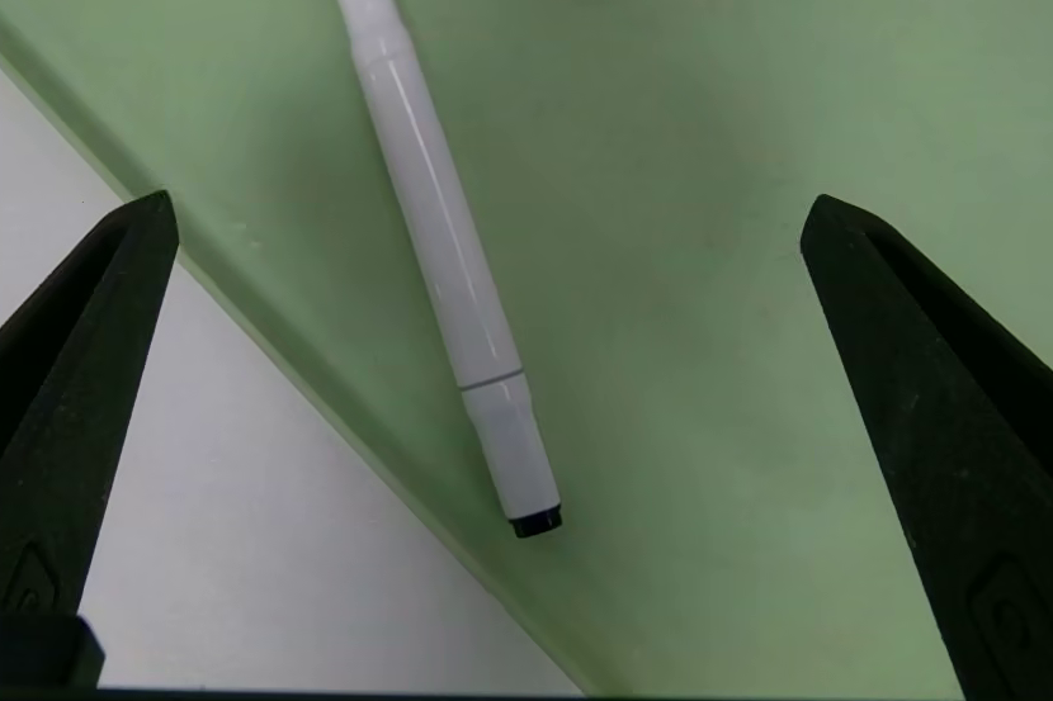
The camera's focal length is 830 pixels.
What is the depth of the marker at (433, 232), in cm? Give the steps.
Real size ≈ 1.6 cm
Edge pixels: (411, 240), (473, 219)
Size in the image = √((473 - 411)² + (240 - 219)²) = 65 px
Depth = focal length · real size / size in the image = 830 · 1.6 / 65 = 20.4 cm
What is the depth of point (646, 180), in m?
0.204
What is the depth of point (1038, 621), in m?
0.070
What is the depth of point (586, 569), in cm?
20.0
